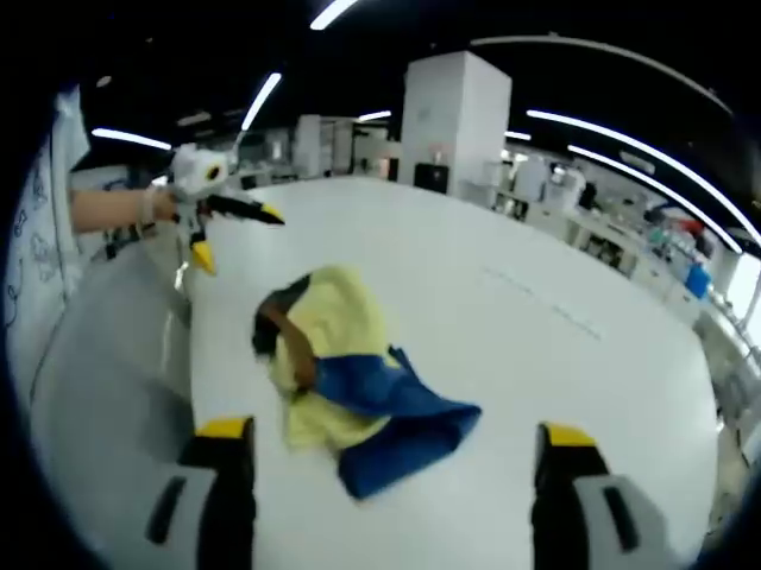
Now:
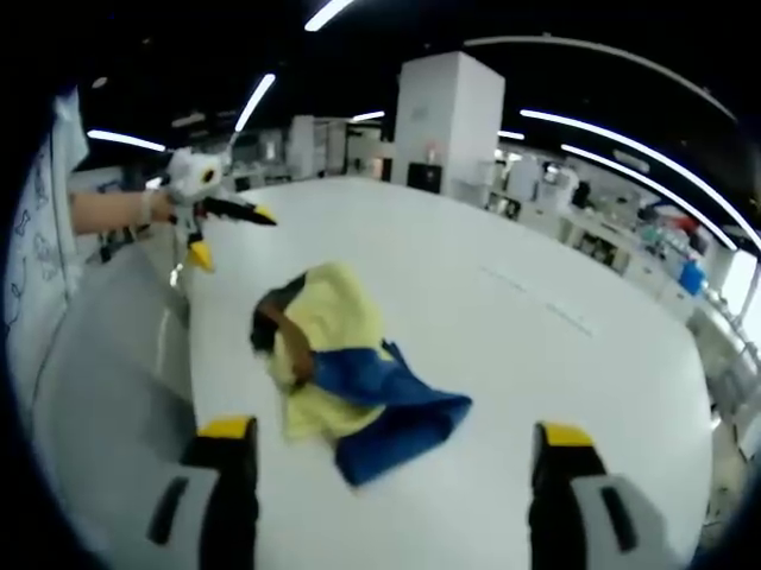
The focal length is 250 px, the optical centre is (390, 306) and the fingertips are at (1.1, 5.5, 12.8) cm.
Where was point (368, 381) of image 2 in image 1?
[374, 390]
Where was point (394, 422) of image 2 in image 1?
[399, 432]
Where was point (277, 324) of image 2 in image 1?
[279, 328]
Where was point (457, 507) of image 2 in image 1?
[464, 519]
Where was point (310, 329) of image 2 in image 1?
[314, 334]
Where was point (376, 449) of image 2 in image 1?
[381, 460]
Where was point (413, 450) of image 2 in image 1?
[420, 462]
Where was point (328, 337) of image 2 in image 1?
[332, 343]
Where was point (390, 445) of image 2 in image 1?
[396, 456]
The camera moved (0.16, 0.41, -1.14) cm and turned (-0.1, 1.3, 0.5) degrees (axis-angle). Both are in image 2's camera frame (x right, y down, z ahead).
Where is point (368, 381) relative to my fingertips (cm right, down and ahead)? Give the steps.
Same point in image 1: (374, 390)
Lens distortion: small
Without the rotation = (374, 390) rotated by (0.1, -1.3, -0.5) degrees = (369, 390)
Shift in y = 390 − 381 = 9 px, too small to triangulate
Depth ≈ 20.0 cm
Right of the camera ≈ -1.8 cm
Down from the camera ≈ 6.3 cm
From the fingertips = (right, down, depth) − fingertips = (-1.8, 6.3, 20.0) − (1.1, 5.5, 12.8) = (-2.9, 0.8, 7.2) cm
Would closing now pinch that exact spot? no
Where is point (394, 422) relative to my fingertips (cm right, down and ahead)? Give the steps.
Same point in image 1: (399, 432)
Lens distortion: small
Without the rotation = (399, 432) rotated by (0.1, -1.3, -0.5) degrees = (394, 431)
Shift in y = 431 − 422 = 9 px, too small to triangulate
Depth ≈ 21.3 cm
Right of the camera ≈ 0.3 cm
Down from the camera ≈ 10.7 cm
From the fingertips = (right, down, depth) − fingertips = (0.3, 10.7, 21.3) − (1.1, 5.5, 12.8) = (-0.8, 5.2, 8.5) cm
Would closing now pinch that exact spot? no
